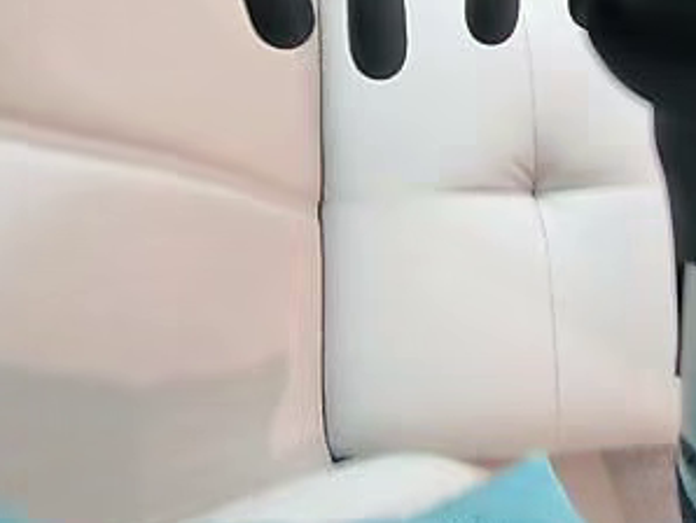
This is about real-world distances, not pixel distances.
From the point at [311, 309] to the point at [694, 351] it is 481 mm.
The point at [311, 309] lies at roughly 553 mm from the camera.
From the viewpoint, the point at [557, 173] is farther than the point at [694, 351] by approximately 495 mm.
